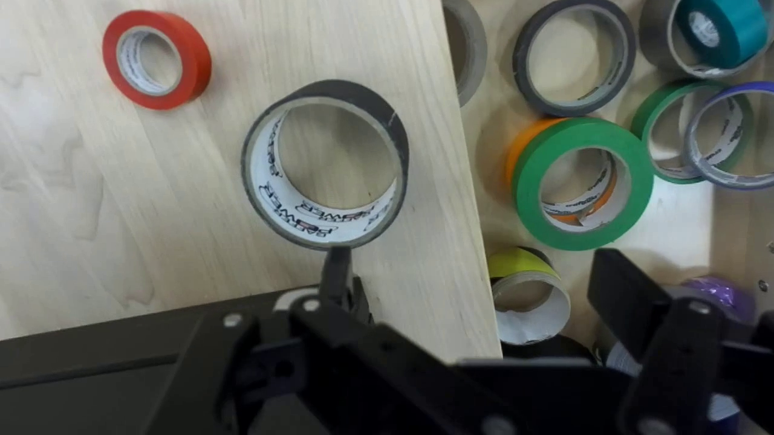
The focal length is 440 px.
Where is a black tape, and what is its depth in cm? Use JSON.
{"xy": [565, 109], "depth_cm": 38.4}
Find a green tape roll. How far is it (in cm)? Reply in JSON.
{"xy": [578, 133], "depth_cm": 36.5}
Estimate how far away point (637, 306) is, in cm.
13.1
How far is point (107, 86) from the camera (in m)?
0.27
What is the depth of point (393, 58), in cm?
25.0
